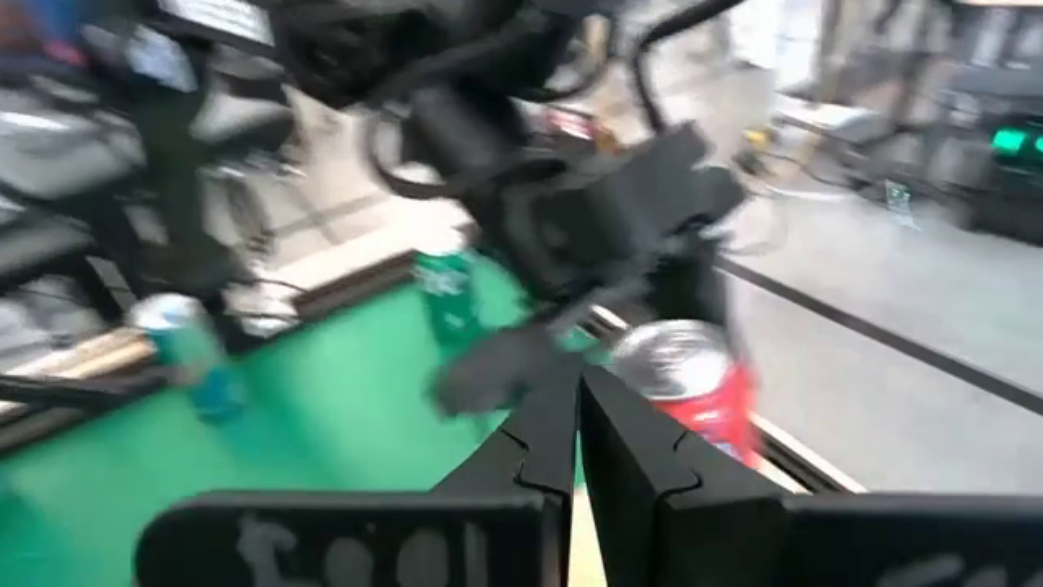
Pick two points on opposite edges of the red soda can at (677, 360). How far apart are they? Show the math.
Actual size ≈ 6.3 cm
Edge pixels: (628, 329), (754, 410)
Size in pixels = √((754 - 628)² + (410 - 329)²) = 150 px
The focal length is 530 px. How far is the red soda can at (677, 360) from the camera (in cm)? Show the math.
Distance = focal length · actual size / size in pixels = 530 · 6.3 / 150 = 22.3 cm
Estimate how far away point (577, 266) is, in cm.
21.9
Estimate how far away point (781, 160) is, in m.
2.84
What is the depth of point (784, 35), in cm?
343.2
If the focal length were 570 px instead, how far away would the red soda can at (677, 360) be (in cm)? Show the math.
Distance = focal length · actual size / size in pixels = 570 · 6.3 / 150 = 23.9 cm
